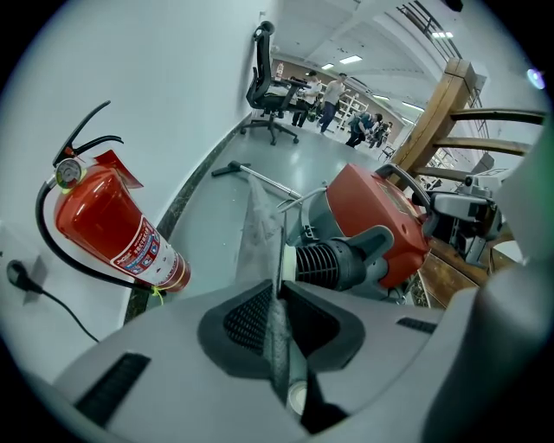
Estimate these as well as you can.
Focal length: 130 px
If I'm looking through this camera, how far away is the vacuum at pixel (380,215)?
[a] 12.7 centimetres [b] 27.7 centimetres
a
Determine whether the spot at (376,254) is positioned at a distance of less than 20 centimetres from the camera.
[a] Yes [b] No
a
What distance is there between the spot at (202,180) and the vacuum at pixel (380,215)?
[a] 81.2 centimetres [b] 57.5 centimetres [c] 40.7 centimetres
a
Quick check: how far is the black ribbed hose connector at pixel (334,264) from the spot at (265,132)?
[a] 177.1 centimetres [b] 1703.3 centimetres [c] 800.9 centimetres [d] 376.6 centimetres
a
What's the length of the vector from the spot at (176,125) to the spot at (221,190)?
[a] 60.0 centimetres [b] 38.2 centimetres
b
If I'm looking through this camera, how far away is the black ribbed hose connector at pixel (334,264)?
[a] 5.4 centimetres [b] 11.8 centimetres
b
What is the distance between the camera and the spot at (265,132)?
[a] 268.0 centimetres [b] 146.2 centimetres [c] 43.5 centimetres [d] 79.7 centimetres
b
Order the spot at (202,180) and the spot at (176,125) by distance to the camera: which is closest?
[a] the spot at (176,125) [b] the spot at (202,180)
a
